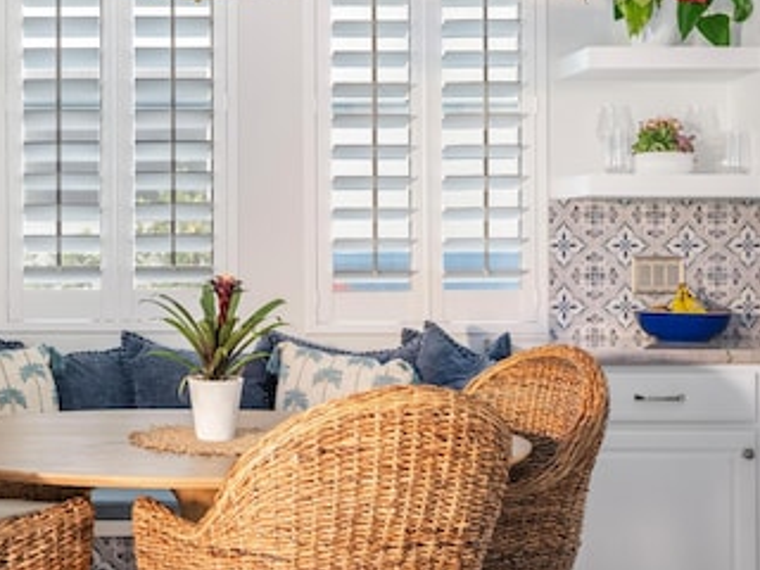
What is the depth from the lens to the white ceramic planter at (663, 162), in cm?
432.0
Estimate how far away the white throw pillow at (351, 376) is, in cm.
414.8
